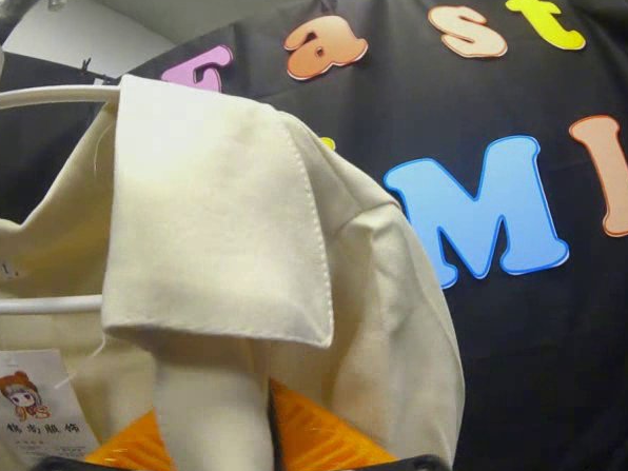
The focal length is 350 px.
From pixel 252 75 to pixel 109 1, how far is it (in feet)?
6.393

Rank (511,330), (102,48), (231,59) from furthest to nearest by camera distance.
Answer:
(102,48), (231,59), (511,330)

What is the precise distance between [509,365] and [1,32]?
83.5 cm

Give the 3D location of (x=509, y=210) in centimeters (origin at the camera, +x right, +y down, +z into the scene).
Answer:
(39.9, -5.6, 59.8)

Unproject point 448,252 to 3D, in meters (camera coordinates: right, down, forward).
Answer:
(0.269, 0.036, 0.634)

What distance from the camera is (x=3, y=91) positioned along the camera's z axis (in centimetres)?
63.2

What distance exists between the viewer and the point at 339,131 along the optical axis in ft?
2.408

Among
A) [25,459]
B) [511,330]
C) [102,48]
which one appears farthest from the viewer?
[102,48]

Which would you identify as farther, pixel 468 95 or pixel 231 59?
pixel 231 59

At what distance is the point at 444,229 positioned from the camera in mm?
640

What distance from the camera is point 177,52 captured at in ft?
3.068

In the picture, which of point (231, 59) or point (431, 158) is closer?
point (431, 158)

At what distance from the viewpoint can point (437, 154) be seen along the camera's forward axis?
658 millimetres

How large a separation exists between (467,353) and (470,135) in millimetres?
492

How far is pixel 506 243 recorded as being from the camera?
0.595 m

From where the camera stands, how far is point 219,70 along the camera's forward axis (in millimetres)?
869

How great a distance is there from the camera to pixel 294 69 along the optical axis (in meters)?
0.789

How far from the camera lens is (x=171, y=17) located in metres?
1.844

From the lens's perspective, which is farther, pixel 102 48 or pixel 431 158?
pixel 102 48

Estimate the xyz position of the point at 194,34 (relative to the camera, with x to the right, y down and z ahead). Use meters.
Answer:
(-0.833, -1.813, 2.090)

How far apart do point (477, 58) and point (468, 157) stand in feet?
0.993

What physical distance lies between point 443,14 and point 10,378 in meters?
1.058

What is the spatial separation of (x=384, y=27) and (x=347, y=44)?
12.1 cm
